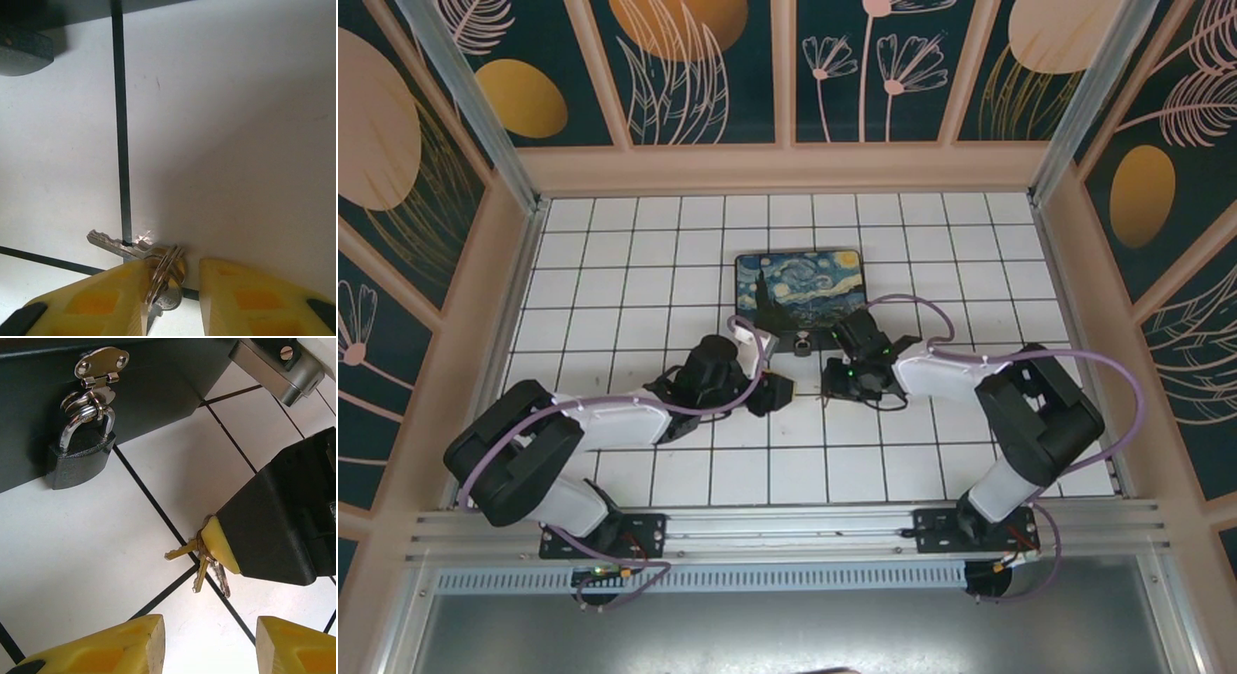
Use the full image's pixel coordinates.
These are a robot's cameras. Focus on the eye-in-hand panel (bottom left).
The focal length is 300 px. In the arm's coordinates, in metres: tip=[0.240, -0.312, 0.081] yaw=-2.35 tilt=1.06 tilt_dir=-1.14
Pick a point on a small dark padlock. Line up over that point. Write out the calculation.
Small dark padlock: pixel (78, 458)
Where the gripper would land: (132, 647)
Offset right in the picture ≈ -0.048 m
Offset up in the picture ≈ 0.075 m
Picture right, in the arm's axes = (cos(yaw), sin(yaw)) = (cos(-2.35), sin(-2.35)) = (-0.703, -0.711)
Picture up, in the arm's axes = (-sin(yaw), cos(yaw)) = (0.711, -0.703)
Move = offset right × picture right + offset up × picture up = -0.048 × (-0.703, -0.711) + 0.075 × (0.711, -0.703) = (0.087, -0.019) m
Target = tip + move = (0.240, -0.312) + (0.087, -0.019) = (0.327, -0.331) m
Length of the move = √(0.087² + (-0.019)²) = 0.089 m
Lined up already (within 0.02 m)? 0.089 ≥ 0.02, so no
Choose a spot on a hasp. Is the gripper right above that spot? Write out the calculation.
Hasp: pixel (100, 363)
Where the gripper would land: (132, 647)
Offset right in the picture ≈ -0.050 m
Offset up in the picture ≈ 0.084 m
Picture right, in the arm's axes = (cos(yaw), sin(yaw)) = (cos(-2.35), sin(-2.35)) = (-0.703, -0.711)
Picture up, in the arm's axes = (-sin(yaw), cos(yaw)) = (0.711, -0.703)
Move = offset right × picture right + offset up × picture up = -0.050 × (-0.703, -0.711) + 0.084 × (0.711, -0.703) = (0.095, -0.024) m
Target = tip + move = (0.240, -0.312) + (0.095, -0.024) = (0.335, -0.336) m
Length of the move = √(0.095² + (-0.024)²) = 0.098 m
Lined up (within 0.02 m)? 0.098 ≥ 0.02, so no
